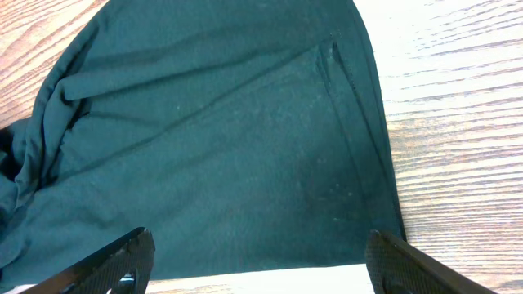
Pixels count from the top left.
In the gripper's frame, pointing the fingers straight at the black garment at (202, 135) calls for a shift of 5.3 cm left and 2.1 cm down.
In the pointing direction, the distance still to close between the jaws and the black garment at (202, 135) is 15.3 cm.
